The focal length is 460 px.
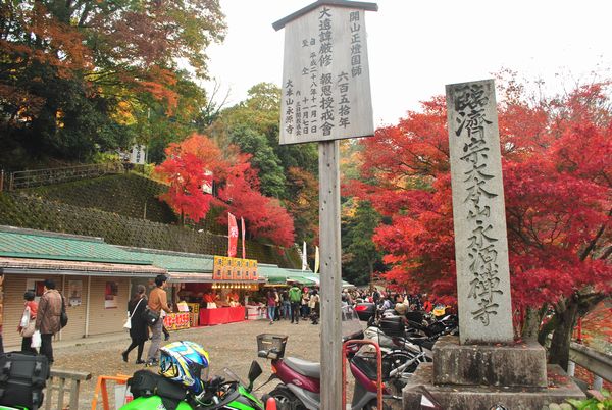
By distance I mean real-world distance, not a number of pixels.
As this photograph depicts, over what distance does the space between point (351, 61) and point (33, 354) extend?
13.3 feet

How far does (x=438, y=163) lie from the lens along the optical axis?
12609 mm

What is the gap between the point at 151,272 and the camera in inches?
579

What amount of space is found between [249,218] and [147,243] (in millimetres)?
12606

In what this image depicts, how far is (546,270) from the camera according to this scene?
5.55 meters

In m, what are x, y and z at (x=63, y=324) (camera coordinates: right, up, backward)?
(-4.18, -2.07, -8.01)

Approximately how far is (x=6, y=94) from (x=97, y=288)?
23.6 feet

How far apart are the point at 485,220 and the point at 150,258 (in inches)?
575

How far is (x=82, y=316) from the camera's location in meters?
14.3

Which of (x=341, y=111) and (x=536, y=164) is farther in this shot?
(x=536, y=164)

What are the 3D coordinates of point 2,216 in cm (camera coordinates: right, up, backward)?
(-879, -34, -1344)

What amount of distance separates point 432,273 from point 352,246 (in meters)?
39.4

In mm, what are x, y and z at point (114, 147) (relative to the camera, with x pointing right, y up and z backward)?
(-9605, 2894, -23297)

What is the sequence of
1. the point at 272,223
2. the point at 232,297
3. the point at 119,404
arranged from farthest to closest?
the point at 272,223 → the point at 232,297 → the point at 119,404

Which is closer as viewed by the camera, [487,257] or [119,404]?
[119,404]

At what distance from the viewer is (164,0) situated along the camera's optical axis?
1794 cm

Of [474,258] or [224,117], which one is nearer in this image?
[474,258]

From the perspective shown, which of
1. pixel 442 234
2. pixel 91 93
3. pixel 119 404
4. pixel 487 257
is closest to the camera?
pixel 119 404

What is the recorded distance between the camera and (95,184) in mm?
21641

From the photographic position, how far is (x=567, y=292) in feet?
18.4

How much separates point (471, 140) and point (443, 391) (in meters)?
2.88

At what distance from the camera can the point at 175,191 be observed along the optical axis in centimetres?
2547

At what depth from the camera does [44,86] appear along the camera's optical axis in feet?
56.8
